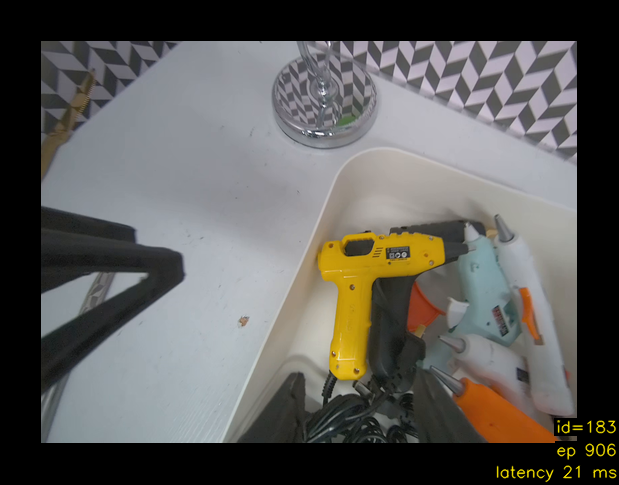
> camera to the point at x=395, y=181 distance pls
It's 9.3 in away.
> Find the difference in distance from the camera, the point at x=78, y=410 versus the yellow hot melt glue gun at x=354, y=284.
Around 1.3 in, I think.
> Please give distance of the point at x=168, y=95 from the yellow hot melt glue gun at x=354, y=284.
I'd say 14.1 in.
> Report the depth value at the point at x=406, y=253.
I'd say 7.0 in.
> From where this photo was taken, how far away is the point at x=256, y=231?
About 10.5 in.
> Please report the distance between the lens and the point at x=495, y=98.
11.8 in.
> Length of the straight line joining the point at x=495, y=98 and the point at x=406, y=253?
About 11.9 in.
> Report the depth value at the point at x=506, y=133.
The camera is 12.4 in from the point at x=506, y=133.
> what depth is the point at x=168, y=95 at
I'd estimate 13.5 in.
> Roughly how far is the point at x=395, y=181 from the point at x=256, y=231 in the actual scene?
Looks like 6.4 in.
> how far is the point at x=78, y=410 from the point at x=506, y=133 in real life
Straight line: 23.3 in.
